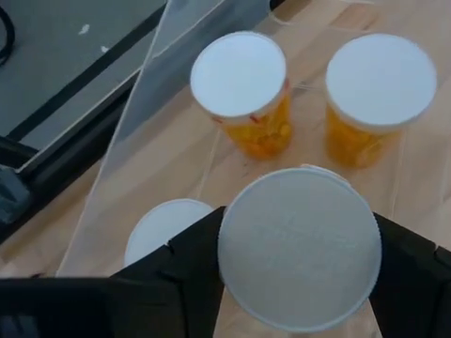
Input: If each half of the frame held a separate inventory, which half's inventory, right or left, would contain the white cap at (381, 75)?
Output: Right
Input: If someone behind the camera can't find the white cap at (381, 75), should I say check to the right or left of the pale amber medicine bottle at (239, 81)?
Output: Right
